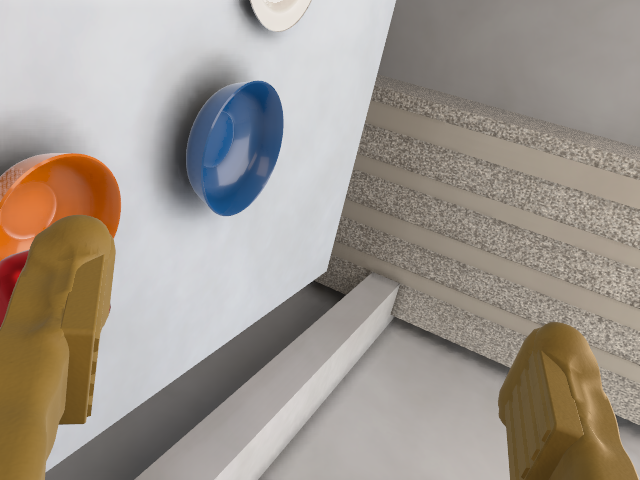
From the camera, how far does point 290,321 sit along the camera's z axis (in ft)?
5.601

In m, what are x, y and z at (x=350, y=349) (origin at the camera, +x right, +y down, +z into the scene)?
(0.083, 0.299, 1.448)

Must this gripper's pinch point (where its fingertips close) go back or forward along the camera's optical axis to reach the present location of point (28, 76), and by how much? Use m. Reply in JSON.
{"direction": "forward", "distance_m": 0.311}

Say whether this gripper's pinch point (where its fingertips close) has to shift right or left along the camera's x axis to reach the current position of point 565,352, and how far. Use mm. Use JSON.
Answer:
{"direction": "right", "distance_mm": 57}

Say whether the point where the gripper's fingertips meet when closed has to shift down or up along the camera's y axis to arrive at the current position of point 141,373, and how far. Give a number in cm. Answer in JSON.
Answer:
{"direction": "down", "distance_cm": 17.2}

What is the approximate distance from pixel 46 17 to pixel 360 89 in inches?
29.15

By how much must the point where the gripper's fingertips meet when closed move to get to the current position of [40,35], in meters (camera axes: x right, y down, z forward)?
(-0.232, -0.190, 0.307)

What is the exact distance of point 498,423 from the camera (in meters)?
1.470

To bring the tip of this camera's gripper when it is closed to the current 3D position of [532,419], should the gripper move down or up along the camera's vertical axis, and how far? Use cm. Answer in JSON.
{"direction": "down", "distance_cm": 1.8}

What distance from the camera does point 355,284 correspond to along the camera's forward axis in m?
1.821

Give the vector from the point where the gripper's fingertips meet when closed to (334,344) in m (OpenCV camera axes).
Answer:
(0.036, 0.243, 1.203)

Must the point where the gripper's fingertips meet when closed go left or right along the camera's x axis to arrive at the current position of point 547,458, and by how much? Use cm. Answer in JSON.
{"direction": "right", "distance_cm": 4.4}

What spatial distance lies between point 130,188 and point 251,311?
47.1cm

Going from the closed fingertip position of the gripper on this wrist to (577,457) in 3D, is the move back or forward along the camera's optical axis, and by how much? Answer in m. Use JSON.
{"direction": "back", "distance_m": 0.037}

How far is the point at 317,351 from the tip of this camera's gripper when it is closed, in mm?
1186

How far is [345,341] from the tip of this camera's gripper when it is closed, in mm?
1254

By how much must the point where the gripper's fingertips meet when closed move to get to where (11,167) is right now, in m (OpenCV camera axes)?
(-0.254, -0.079, 0.302)

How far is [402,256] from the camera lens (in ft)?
5.632

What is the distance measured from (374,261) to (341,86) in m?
0.844

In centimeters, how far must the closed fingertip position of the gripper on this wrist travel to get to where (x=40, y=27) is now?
42.9
